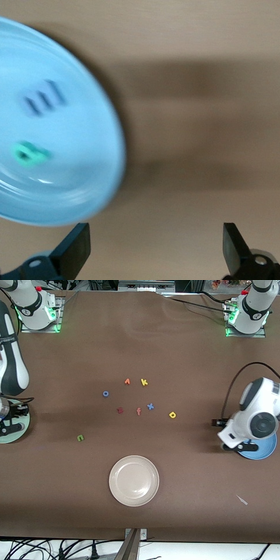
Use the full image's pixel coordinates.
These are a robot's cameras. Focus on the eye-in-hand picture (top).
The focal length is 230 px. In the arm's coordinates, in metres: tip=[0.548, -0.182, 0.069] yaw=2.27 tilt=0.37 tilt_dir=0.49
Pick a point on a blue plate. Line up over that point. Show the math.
Blue plate: pixel (71, 174)
Where the gripper would land: (166, 172)
Gap right in the picture ≈ -0.098 m
Gap up in the picture ≈ -0.001 m
Picture right, in the arm's axes = (cos(yaw), sin(yaw)) = (cos(2.27), sin(2.27)) = (-0.644, 0.765)
Picture up, in the arm's axes = (-sin(yaw), cos(yaw)) = (-0.765, -0.644)
Move = gap right * picture right + gap up * picture up = -0.098 * (-0.644, 0.765) + (-0.001) * (-0.765, -0.644) = (0.064, -0.074) m
New position = tip + move = (0.548, -0.182) + (0.064, -0.074) = (0.612, -0.256) m
Distance to move = sqrt(0.064^2 + (-0.074)^2) = 0.098 m
Lined up before the move (within 0.02 m)? 0.098 >= 0.02, so no
